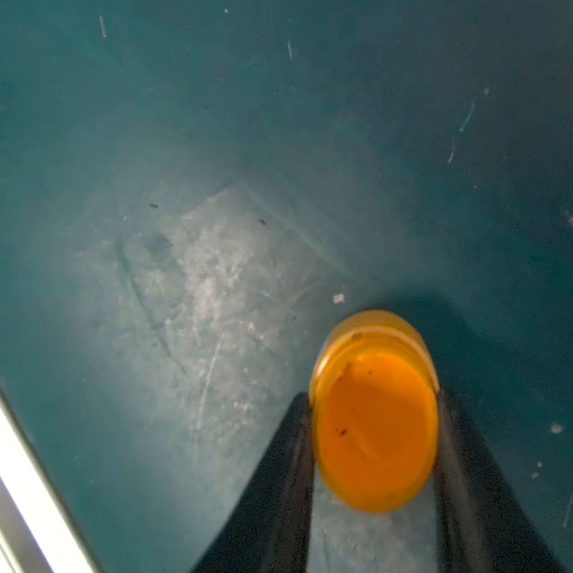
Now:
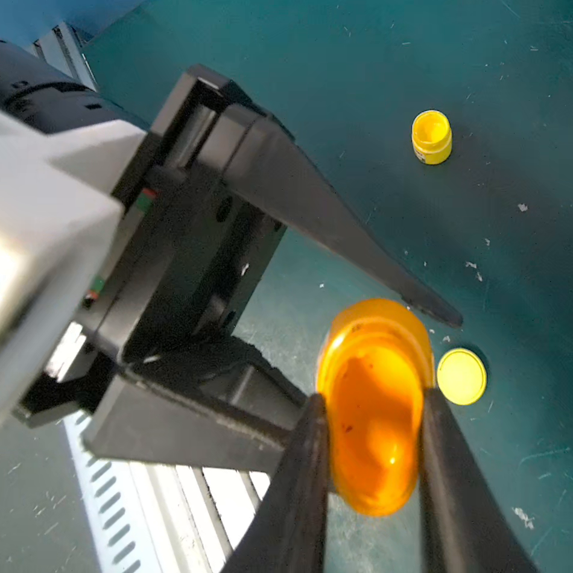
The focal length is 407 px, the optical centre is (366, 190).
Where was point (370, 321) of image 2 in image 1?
moved
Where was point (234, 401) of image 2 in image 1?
moved
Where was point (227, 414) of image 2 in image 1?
moved
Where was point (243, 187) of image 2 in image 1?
moved
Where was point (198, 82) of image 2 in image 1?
moved
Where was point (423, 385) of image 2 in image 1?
moved
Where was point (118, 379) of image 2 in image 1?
moved
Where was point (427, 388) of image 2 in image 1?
moved
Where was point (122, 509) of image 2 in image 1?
out of view
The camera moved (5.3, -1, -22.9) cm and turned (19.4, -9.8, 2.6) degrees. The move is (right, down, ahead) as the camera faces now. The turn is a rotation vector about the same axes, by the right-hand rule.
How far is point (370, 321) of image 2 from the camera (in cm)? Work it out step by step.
In image 1: it moved, so can't triangulate
Depth by eye: about 9.7 cm
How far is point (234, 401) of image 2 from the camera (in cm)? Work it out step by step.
In image 1: it moved, so can't triangulate
Depth by eye: about 11.6 cm
